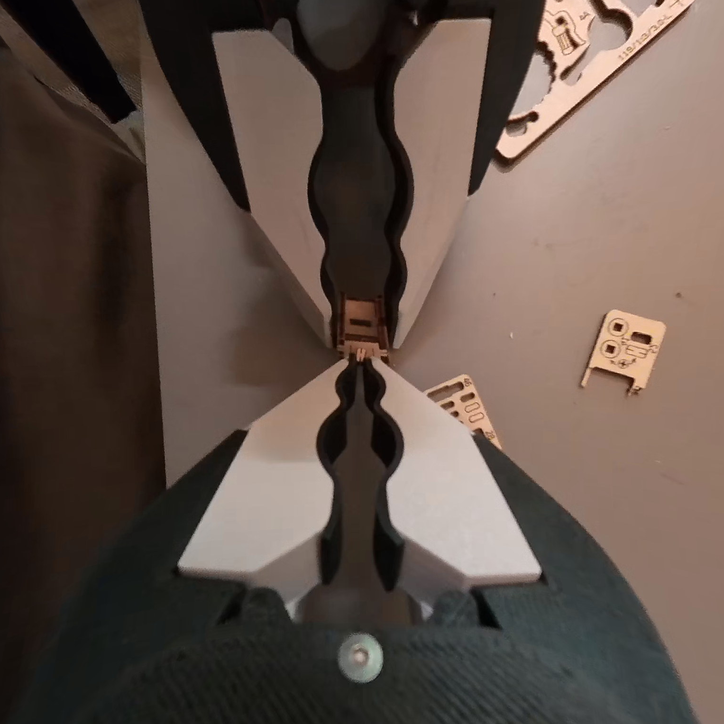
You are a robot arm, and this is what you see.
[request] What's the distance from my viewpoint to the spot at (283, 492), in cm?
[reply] 7.6 cm.
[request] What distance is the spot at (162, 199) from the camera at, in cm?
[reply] 19.4 cm.
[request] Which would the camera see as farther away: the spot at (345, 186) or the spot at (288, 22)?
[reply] The spot at (345, 186).
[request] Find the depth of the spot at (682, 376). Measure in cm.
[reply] 14.9 cm.
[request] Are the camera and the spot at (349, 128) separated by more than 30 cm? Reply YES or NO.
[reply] NO.
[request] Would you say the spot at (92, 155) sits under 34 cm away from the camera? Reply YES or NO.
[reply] YES.
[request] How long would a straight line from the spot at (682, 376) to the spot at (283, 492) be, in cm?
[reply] 16.1 cm.
